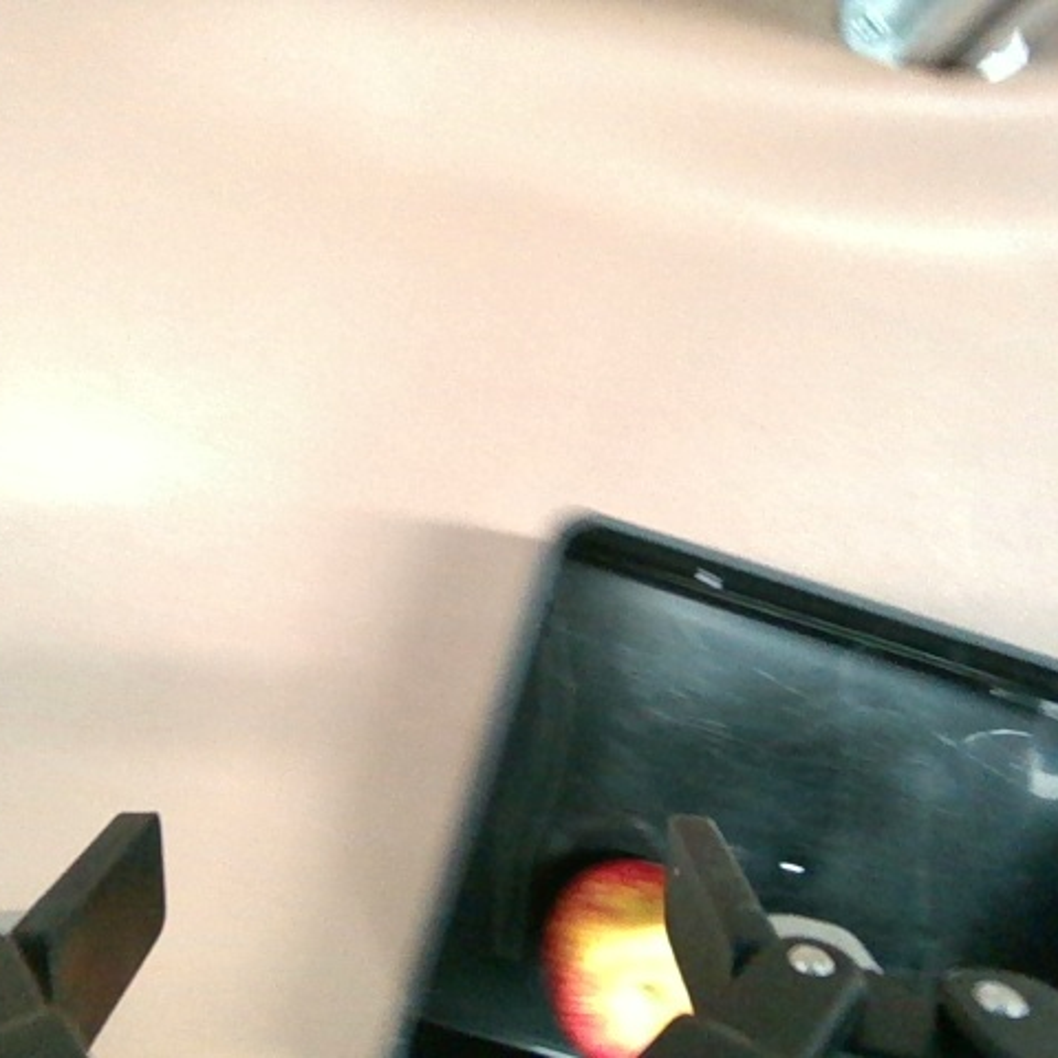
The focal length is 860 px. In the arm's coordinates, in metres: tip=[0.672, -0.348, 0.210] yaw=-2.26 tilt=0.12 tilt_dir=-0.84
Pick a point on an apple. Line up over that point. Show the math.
Apple: at (609, 964)
Spot straight below the gripper: (437, 694)
Offset right in the image ≈ 0.063 m
Offset up in the image ≈ -0.091 m
Image right, in the arm's axes = (cos(yaw), sin(yaw)) = (cos(-2.26), sin(-2.26)) = (-0.636, -0.772)
Image up, in the arm's axes = (-sin(yaw), cos(yaw)) = (0.772, -0.636)
Move = offset right * image right + offset up * image up = 0.063 * (-0.636, -0.772) + (-0.091) * (0.772, -0.636) = (-0.110, 0.009) m
New position = tip + move = (0.672, -0.348) + (-0.110, 0.009) = (0.562, -0.339) m
Distance to move = sqrt((-0.110)^2 + 0.009^2) = 0.110 m
Already lined up (within 0.02 m)? 0.110 >= 0.02, so no
